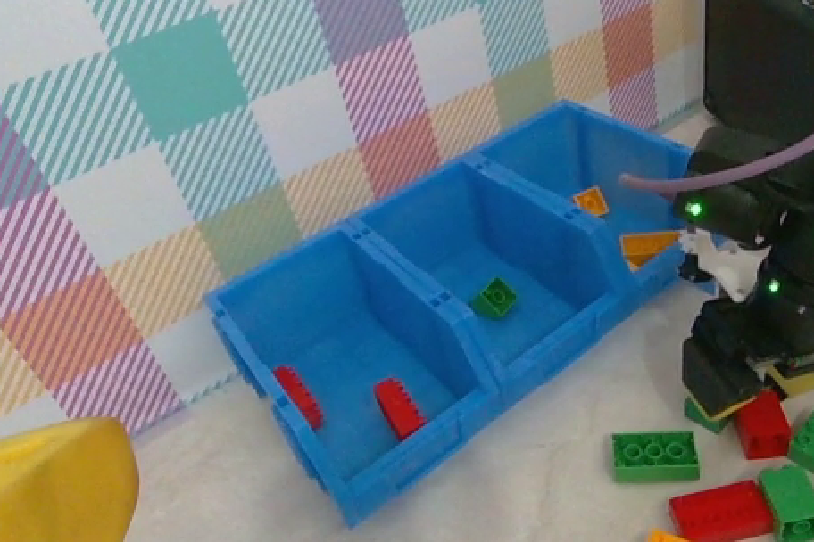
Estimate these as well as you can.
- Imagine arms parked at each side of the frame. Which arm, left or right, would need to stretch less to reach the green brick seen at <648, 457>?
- Right.
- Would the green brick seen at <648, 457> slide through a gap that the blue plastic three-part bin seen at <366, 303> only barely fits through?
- Yes.
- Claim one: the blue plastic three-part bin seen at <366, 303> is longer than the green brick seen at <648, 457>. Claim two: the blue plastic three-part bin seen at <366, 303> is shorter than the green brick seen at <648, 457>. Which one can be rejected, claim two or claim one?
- Claim two.
